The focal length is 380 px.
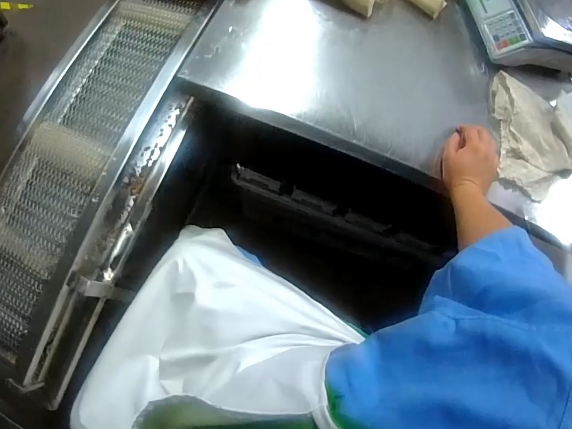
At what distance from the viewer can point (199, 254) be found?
0.628m

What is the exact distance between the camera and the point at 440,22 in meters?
0.661

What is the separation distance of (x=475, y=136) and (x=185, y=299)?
1.740 ft

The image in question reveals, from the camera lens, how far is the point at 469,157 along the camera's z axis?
20.71 inches

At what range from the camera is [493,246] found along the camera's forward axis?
338 mm

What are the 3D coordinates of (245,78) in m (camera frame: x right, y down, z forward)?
(-0.060, -0.213, 0.576)

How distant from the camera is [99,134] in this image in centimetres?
52.1

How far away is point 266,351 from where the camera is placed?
1.567ft

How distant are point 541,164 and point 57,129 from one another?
85.3 cm

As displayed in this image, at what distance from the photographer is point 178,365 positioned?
554 mm

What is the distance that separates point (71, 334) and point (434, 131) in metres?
0.675

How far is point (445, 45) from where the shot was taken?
645mm

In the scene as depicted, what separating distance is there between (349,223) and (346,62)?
309mm

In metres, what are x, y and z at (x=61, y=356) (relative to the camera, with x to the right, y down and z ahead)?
(-0.357, 0.252, 0.528)

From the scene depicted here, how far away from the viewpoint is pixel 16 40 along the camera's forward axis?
1.343 m

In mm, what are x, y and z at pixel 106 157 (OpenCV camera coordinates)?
(-259, -79, 510)
